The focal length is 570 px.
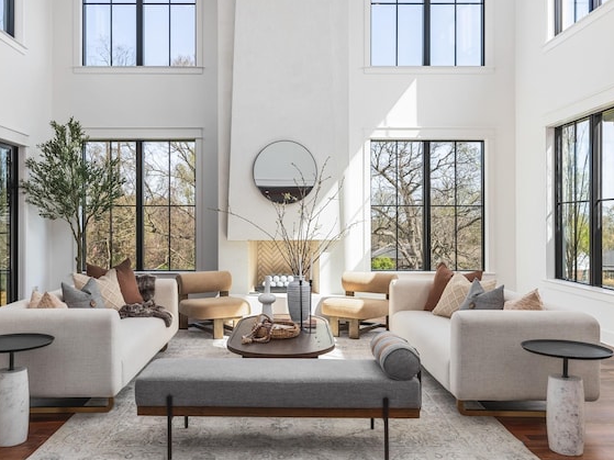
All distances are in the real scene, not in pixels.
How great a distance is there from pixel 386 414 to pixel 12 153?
6188 mm

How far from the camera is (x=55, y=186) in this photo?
7.15 m

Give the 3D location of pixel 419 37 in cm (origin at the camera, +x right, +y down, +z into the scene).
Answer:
(162, -278, 826)

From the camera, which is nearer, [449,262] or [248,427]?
[248,427]

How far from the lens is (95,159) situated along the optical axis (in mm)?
8269

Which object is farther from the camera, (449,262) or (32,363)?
(449,262)

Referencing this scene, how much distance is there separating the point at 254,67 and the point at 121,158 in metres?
2.50

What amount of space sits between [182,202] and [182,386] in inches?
216

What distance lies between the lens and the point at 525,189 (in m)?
7.79

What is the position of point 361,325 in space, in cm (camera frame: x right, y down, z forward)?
(67, 117, 698)

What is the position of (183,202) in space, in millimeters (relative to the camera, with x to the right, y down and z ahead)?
(-1800, -401, 8278)

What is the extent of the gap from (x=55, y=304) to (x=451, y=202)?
5.82m

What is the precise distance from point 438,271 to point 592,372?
6.44ft

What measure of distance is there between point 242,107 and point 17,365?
14.8 ft

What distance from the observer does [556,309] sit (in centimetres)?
401

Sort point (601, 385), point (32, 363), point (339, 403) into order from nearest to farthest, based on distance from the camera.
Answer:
1. point (339, 403)
2. point (32, 363)
3. point (601, 385)

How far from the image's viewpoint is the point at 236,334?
14.7 feet

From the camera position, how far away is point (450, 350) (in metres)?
3.77

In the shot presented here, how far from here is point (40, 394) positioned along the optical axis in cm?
362

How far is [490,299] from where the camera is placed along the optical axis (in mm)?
4360

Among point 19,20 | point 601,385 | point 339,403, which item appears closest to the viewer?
point 339,403

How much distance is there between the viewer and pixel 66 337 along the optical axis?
3613 mm

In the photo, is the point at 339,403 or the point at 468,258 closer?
the point at 339,403
